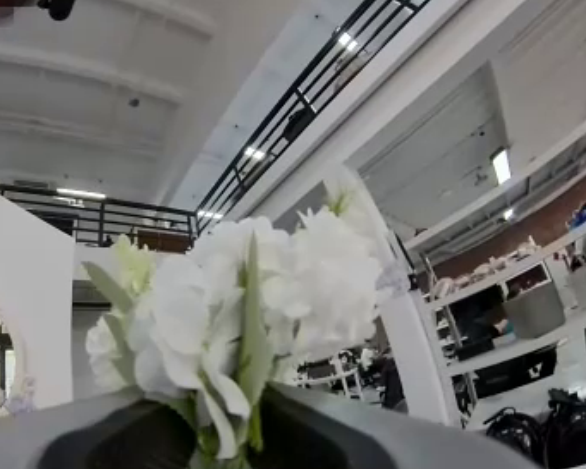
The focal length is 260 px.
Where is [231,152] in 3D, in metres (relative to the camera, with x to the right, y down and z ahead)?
(-1.496, -2.125, 6.402)

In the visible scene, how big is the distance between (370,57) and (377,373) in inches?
242.12

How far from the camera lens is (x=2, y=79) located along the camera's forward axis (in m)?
2.511

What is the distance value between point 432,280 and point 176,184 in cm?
491.4

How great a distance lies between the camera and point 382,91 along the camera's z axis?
1.907m

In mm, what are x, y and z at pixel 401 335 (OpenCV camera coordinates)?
(721, 631, 1641)

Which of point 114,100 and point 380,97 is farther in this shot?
point 114,100

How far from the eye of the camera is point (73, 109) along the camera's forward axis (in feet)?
12.441

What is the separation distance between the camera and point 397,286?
5.577 feet

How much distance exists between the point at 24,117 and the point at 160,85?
2.977 metres

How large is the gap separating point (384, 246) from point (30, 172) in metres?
7.405

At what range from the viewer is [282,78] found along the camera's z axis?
16.952 feet

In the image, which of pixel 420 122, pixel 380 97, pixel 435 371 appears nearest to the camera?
pixel 435 371

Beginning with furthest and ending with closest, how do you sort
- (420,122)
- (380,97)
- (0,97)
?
1. (0,97)
2. (420,122)
3. (380,97)

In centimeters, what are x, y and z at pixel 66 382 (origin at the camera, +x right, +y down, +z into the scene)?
(-111.4, 76.7, 87.1)

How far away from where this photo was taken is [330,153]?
2.195 metres

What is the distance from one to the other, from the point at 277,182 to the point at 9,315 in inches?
92.06

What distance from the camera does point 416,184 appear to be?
336.9 cm

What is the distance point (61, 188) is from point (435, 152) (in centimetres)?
781.0

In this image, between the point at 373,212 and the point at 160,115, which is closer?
the point at 373,212

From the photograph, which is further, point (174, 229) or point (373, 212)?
point (174, 229)

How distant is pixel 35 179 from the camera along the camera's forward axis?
4.418 m

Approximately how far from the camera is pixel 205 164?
6374 mm
